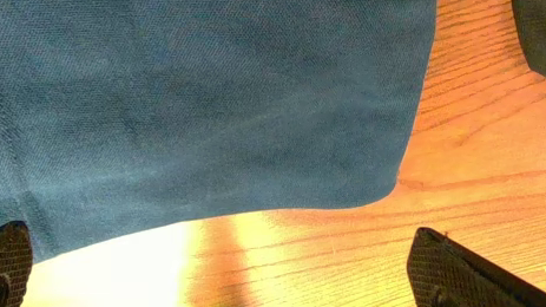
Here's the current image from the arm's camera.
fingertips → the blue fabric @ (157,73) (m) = 0.10
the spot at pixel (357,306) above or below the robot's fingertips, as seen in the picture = below
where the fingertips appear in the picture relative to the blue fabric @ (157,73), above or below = below
